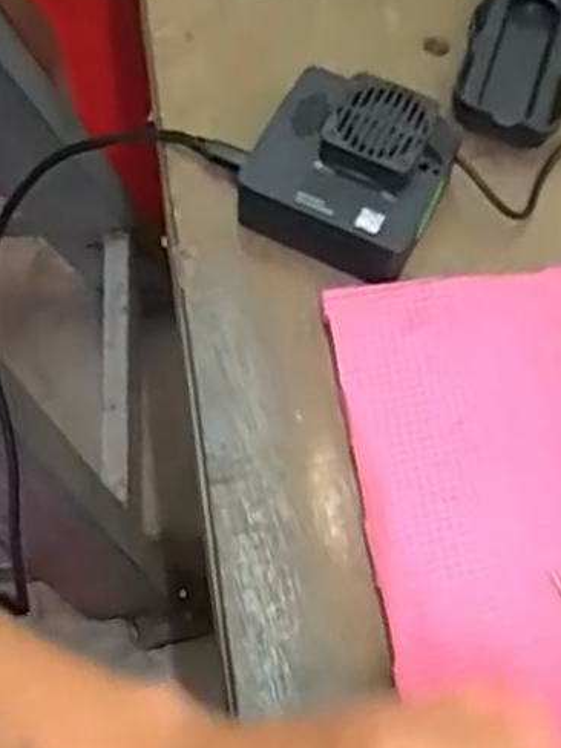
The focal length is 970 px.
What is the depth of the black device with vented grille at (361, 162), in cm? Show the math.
Endpoints: (264, 128), (436, 206)
Physical size ≈ 8.1 cm
Apparent size = √((436 − 264)² + (206 − 128)²) = 189 px
Distance = focal length × physical size ÷ apparent size = 970 × 8.1 ÷ 189 = 41.6 cm
